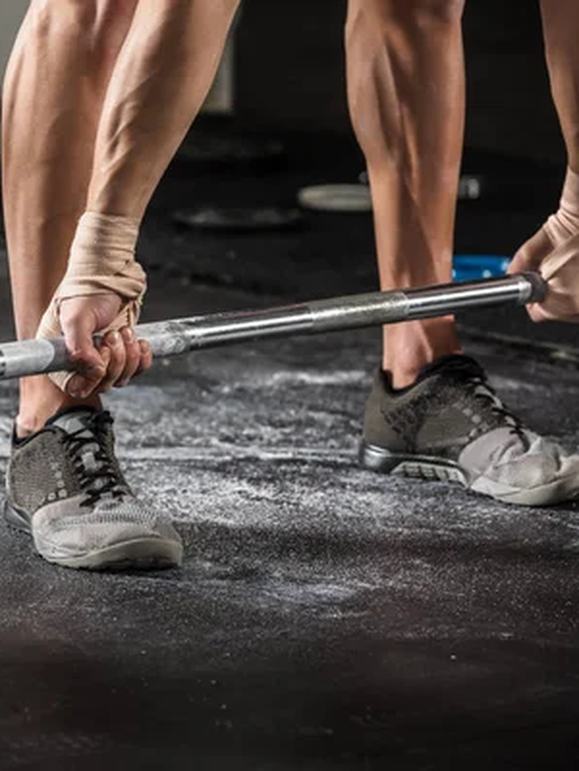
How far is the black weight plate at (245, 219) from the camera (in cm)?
576.7
